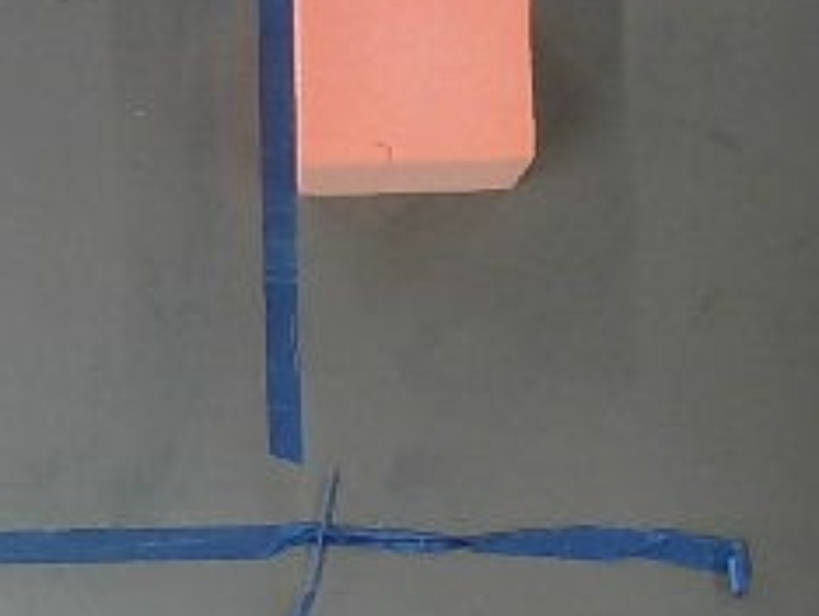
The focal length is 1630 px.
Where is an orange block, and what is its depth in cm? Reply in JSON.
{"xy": [418, 54], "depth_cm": 41.6}
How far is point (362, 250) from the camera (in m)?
0.48
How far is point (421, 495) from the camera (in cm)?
47.9
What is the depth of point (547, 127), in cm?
47.5
